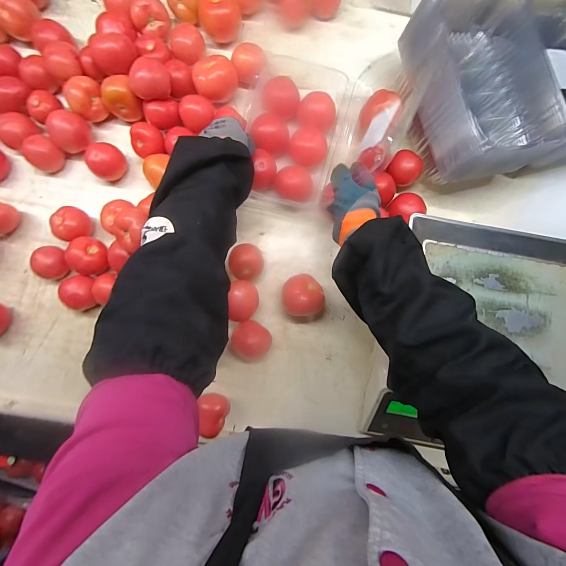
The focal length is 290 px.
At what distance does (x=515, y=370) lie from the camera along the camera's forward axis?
25.9cm

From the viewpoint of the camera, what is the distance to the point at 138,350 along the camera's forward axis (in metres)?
0.233

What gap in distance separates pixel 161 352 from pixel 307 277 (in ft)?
0.984

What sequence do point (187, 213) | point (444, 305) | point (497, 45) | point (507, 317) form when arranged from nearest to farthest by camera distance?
point (444, 305) → point (187, 213) → point (507, 317) → point (497, 45)

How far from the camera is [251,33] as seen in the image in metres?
0.590

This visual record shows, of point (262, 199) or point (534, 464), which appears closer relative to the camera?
point (534, 464)

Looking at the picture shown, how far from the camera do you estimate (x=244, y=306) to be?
0.475m

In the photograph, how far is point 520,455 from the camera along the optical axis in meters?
0.212

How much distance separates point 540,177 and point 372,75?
0.379 meters

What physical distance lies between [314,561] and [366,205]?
1.150ft

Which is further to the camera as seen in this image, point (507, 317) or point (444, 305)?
point (507, 317)

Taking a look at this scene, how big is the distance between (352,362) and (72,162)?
665mm

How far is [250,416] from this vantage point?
0.512 m

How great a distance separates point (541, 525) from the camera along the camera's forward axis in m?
0.177

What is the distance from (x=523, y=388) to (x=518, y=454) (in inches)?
2.18

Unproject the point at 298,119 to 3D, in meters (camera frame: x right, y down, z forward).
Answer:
(0.029, -0.302, 0.529)

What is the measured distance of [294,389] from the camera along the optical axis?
0.527m

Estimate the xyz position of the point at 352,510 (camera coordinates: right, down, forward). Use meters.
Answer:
(0.047, 0.153, 0.192)

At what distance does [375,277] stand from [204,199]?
0.223m

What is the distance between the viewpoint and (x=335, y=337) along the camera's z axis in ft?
1.766

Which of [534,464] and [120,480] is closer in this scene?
[120,480]

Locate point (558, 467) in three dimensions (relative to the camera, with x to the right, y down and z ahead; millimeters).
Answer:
(196, 131, 203)

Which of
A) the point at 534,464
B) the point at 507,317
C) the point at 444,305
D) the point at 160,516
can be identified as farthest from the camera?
the point at 507,317
